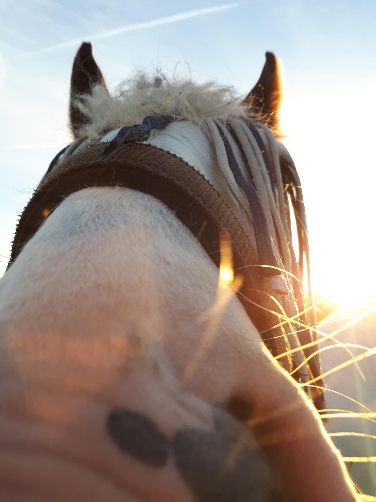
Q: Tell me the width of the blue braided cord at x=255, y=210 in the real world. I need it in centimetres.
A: 1.1 centimetres
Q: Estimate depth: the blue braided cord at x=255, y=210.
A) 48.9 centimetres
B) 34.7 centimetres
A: A) 48.9 centimetres
